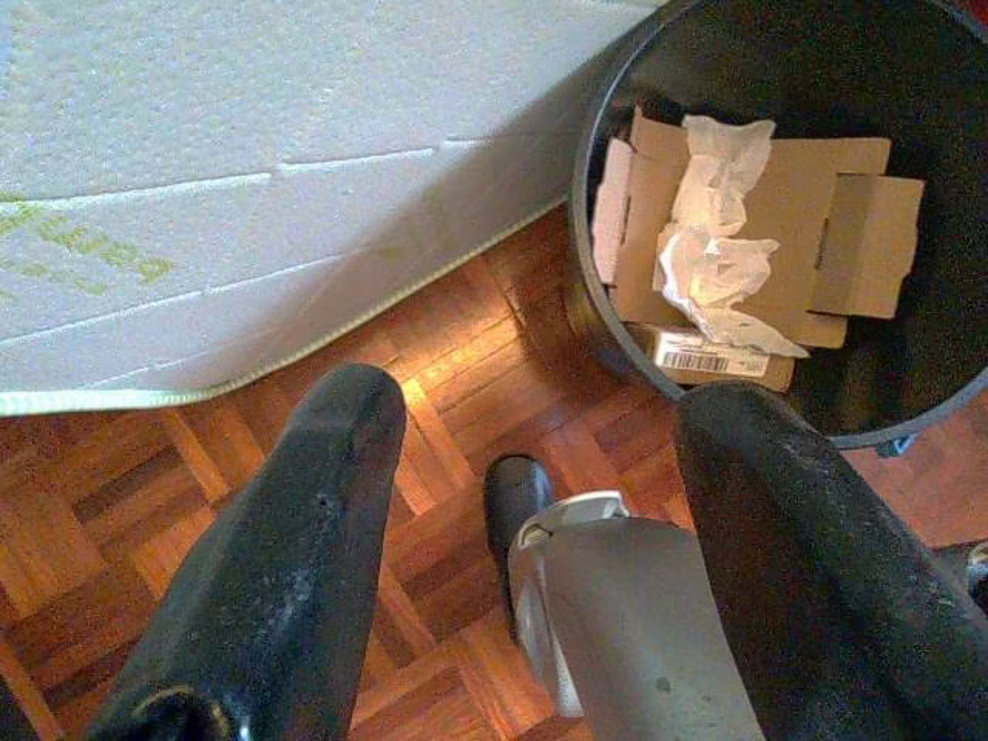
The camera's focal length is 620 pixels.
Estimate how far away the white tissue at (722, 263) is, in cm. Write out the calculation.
Actual size ≈ 17.8 cm
Opposite edges: (702, 115), (734, 345)
Apparent size = √((734 - 702)² + (345 - 115)²) = 232 px
Depth = focal length × actual size / apparent size = 620 × 17.8 / 232 = 47.6 cm
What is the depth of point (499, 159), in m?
0.396
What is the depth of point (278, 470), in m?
0.069
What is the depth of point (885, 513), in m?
0.065
